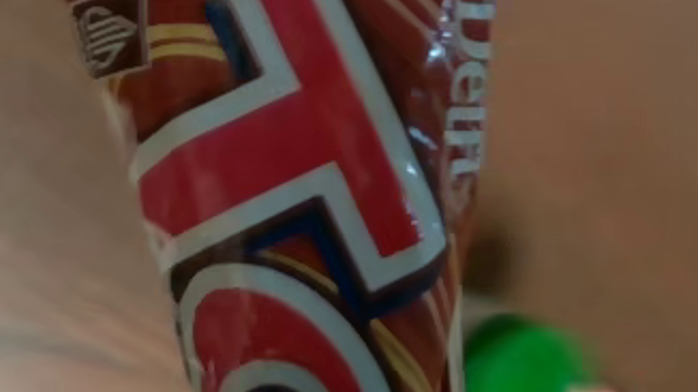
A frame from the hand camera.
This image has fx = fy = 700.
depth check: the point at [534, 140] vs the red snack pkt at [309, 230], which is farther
the point at [534, 140]

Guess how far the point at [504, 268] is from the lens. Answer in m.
0.396 m

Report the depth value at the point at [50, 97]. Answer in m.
0.272 m

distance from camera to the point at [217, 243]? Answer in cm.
6.5 cm

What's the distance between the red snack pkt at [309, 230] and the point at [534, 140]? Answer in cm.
34.7 cm

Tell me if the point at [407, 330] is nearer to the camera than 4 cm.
no

